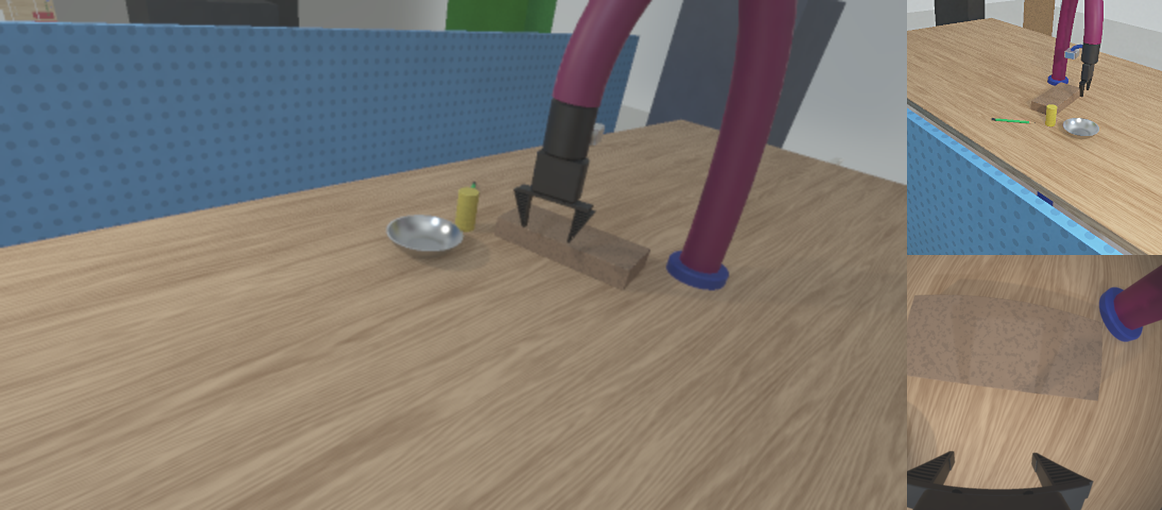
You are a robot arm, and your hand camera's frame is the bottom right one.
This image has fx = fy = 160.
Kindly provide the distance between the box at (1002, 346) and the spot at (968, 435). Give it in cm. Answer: 11.5 centimetres.
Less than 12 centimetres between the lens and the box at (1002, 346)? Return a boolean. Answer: False
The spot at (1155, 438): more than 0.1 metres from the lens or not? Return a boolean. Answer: True
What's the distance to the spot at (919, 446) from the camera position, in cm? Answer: 15.8 centimetres.
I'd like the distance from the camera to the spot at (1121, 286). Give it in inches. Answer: 9.4 inches.
